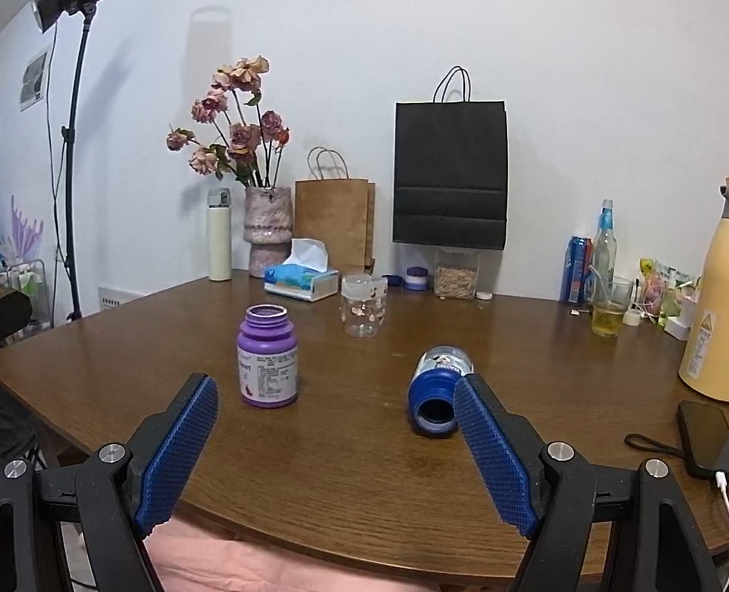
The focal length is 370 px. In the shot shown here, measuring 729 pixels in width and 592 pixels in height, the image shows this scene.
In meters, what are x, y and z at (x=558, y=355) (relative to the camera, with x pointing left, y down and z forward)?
(-0.306, 0.097, 0.527)

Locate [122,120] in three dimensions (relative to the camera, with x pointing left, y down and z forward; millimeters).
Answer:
(925, -674, 1101)

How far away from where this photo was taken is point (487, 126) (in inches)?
27.68

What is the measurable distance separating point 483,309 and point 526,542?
0.60m

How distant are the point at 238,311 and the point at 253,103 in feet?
1.47

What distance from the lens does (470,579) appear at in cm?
18.1

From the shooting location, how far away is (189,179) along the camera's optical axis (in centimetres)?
107.5

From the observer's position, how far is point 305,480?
0.27 meters

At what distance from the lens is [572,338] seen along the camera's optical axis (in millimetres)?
606

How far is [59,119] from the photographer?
1200 millimetres

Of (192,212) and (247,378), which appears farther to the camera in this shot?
(192,212)

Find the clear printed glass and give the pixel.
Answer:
[363, 305]

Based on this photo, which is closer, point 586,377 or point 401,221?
point 586,377

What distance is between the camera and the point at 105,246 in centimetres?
125.6

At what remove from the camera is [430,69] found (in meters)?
0.81

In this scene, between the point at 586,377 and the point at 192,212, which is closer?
the point at 586,377

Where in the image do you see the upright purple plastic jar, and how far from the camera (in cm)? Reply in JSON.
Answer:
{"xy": [268, 355], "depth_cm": 35.3}

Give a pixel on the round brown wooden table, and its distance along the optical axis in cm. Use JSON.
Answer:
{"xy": [342, 470], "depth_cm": 28.7}

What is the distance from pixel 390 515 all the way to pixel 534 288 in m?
0.79

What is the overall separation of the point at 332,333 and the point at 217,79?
670 mm
